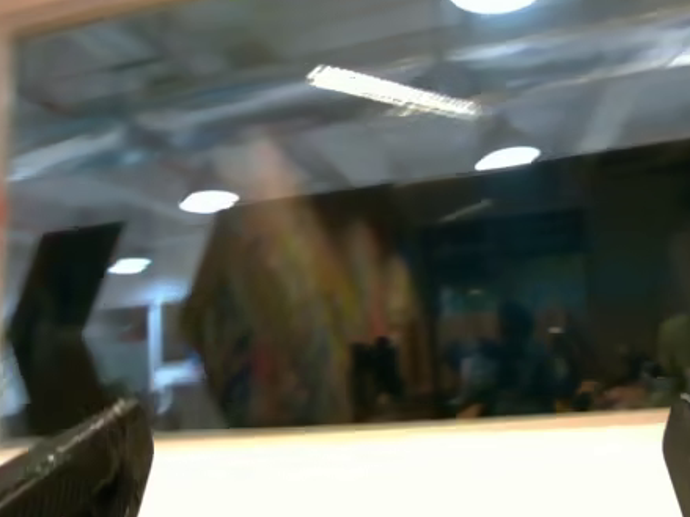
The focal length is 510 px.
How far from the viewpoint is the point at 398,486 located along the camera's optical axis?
2.652 feet

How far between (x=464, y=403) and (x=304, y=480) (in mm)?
297

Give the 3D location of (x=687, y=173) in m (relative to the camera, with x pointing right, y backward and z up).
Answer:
(0.595, -0.822, 0.148)

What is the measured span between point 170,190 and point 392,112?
0.480m

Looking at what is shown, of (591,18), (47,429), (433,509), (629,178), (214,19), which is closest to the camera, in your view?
(433,509)

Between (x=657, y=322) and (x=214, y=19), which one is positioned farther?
(x=214, y=19)

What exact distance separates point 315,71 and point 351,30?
12.4 centimetres

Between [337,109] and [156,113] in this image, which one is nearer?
[337,109]

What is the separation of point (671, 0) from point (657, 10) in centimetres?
3.7

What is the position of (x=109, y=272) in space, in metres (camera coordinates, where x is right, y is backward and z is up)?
(-0.468, -1.077, -0.028)

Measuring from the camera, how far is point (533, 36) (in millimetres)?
986

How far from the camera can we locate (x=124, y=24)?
1.192 meters

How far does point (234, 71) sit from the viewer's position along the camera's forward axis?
111.4cm

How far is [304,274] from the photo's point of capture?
97.5 centimetres

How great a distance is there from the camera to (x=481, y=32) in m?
1.014

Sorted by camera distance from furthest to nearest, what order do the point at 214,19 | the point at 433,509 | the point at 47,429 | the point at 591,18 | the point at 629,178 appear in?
the point at 214,19 → the point at 47,429 → the point at 591,18 → the point at 629,178 → the point at 433,509

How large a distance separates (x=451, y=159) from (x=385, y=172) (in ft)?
0.432

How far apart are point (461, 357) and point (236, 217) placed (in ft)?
1.676

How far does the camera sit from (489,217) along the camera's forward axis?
0.903 metres

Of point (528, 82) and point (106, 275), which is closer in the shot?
point (528, 82)

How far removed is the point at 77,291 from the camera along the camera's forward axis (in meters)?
1.090

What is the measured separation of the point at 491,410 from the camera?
84.3 cm

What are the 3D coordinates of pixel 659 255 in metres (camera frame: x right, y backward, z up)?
(0.532, -0.808, 0.005)
